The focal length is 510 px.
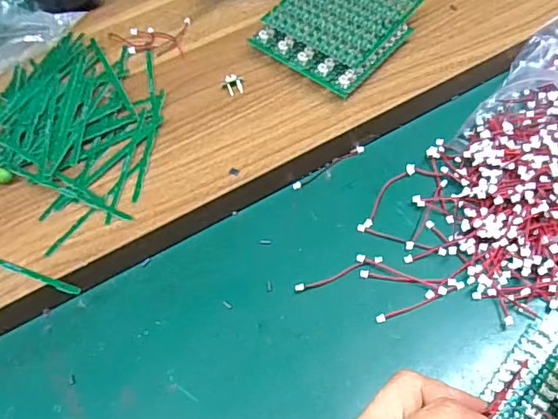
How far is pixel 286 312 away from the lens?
305mm

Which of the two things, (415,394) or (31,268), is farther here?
(31,268)

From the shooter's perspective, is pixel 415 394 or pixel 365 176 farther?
pixel 365 176

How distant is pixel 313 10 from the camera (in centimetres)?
37.0

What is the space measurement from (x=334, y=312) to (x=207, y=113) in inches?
6.33

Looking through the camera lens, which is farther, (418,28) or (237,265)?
(418,28)

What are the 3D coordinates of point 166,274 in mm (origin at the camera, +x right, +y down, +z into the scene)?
(-69, 42, 328)

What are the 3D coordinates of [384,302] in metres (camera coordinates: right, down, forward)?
(0.065, 0.057, 0.300)

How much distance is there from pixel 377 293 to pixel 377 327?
0.069 feet

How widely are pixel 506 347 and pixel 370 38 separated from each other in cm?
22.0

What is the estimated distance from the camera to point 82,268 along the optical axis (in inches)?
12.19

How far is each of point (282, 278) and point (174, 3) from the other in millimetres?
240

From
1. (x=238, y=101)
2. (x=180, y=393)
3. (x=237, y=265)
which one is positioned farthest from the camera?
(x=238, y=101)

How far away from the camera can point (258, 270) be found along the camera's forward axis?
0.321 metres

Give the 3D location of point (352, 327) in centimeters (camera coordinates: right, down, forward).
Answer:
(4.4, 7.1, 29.5)

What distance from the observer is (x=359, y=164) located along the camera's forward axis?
1.167 ft

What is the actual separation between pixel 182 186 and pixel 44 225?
83 mm

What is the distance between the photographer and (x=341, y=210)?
338mm

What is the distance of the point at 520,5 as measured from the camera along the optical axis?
0.387m

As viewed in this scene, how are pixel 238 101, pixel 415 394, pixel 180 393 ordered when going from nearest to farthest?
1. pixel 415 394
2. pixel 180 393
3. pixel 238 101

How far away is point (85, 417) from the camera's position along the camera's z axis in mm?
287

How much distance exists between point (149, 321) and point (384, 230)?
0.510 feet

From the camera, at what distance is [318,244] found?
1.066 ft
